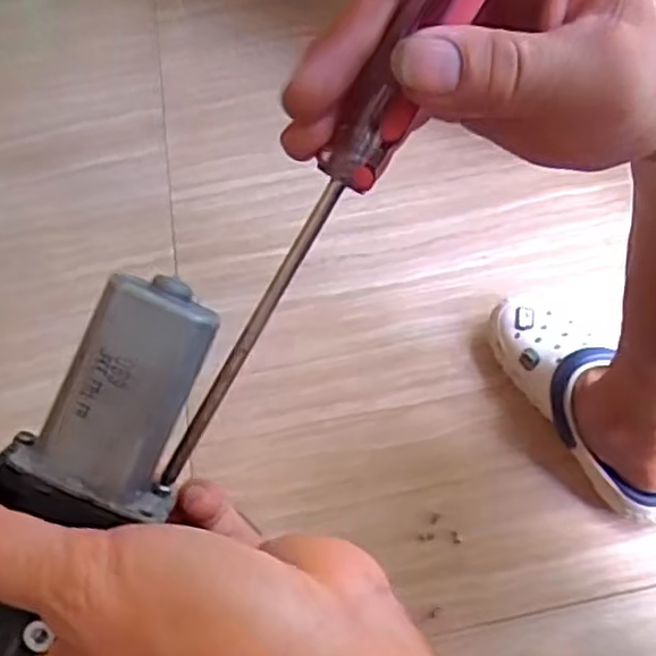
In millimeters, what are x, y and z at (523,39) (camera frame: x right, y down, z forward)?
(58, -86, 212)

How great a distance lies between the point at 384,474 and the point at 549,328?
236 mm

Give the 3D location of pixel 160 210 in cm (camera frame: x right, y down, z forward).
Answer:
(-22.6, -15.9, 98.0)

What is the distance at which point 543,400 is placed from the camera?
2.505 feet

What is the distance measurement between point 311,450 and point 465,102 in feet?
2.058

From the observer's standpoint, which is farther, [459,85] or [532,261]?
[532,261]

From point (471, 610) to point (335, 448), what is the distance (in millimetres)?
209

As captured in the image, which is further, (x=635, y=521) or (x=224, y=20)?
(x=224, y=20)

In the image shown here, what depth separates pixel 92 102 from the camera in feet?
3.639

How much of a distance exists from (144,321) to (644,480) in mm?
613

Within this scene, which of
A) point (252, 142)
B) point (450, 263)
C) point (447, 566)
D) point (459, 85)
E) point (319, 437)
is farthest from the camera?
point (252, 142)

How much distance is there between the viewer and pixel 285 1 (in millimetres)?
1163

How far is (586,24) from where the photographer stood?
21.4cm

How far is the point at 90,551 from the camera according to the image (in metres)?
0.208

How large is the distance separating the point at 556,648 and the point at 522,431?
0.213 metres

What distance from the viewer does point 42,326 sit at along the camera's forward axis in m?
0.885

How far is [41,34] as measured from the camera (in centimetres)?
116.4

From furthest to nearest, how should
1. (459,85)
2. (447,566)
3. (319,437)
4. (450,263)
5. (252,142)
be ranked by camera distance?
(252,142) → (450,263) → (319,437) → (447,566) → (459,85)

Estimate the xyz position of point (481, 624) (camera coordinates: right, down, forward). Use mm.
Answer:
(144, 277, 701)

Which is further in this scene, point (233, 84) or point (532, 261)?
point (233, 84)

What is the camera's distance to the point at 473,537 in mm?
745

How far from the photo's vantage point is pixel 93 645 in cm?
20.1

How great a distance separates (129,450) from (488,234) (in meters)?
0.753
